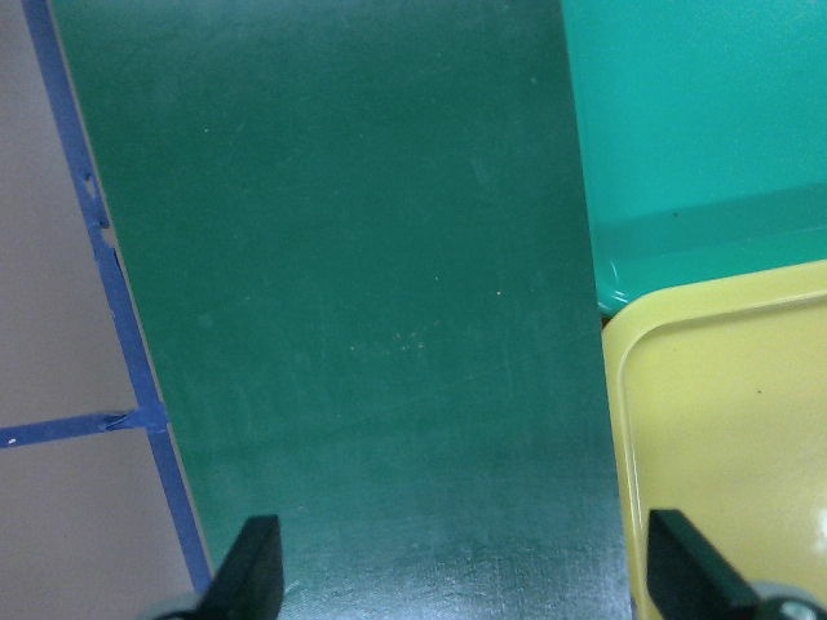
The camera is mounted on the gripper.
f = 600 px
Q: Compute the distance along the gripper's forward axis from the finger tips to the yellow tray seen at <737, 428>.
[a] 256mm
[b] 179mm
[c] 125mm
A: [c] 125mm
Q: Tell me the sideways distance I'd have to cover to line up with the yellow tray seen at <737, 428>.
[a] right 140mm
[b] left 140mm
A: [a] right 140mm
